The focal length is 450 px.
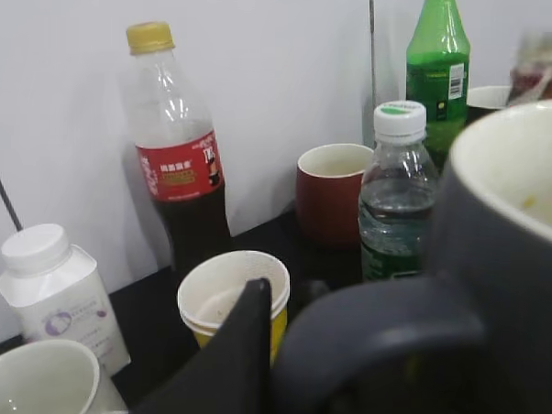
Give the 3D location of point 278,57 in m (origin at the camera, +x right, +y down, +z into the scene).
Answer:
(0.002, -0.136, 0.406)

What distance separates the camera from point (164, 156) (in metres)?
0.291

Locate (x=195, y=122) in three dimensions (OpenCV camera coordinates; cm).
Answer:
(-5.3, -5.6, 29.7)

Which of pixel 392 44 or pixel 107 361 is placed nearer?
pixel 107 361

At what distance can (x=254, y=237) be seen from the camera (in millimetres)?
433

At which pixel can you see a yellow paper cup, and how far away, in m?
(223,296), 0.277 m

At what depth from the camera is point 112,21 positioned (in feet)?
1.054

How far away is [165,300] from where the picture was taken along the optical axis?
37.4 cm

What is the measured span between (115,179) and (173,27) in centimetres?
12.8

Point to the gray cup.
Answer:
[503,263]

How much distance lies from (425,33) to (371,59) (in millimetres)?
79

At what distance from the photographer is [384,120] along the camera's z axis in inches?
9.94

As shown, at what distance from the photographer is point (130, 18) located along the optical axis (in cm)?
32.7

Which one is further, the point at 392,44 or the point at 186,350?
the point at 392,44

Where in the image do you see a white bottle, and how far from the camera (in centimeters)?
[55, 290], 26.0 centimeters

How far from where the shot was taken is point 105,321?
0.941 ft

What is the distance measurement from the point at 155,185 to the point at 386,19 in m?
0.304

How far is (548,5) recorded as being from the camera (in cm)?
59.7

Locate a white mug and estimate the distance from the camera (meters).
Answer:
[32, 392], 0.235 meters

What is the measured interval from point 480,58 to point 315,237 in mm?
340
